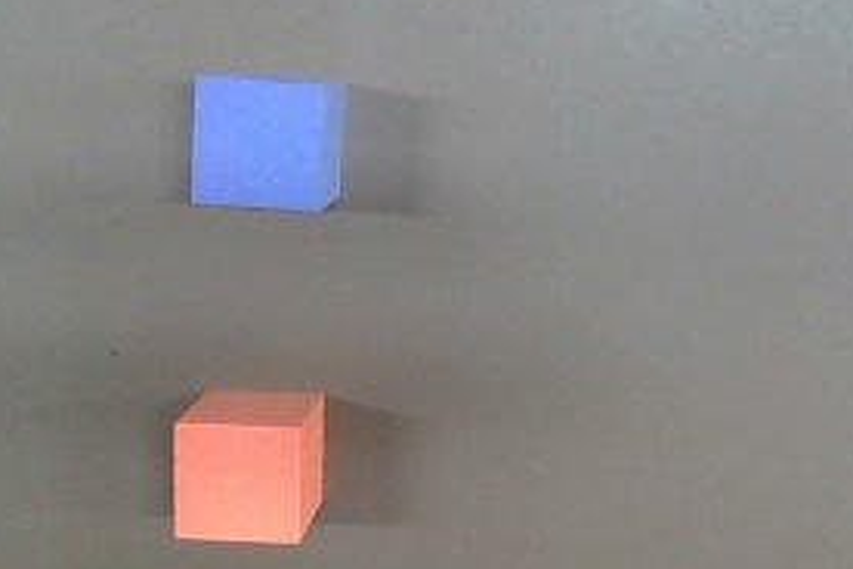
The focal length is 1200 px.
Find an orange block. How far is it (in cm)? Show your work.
Location: (248, 446)
Endpoints: (248, 394), (248, 539)
Span in the image = 539 - 394 = 145 px
Real span: about 7.3 cm
Distance from the camera = focal length * real span / span in the image = 1200 * 7.3 / 145 = 60.4 cm
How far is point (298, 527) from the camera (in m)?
0.59
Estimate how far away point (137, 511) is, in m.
0.65
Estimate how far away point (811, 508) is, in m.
0.66
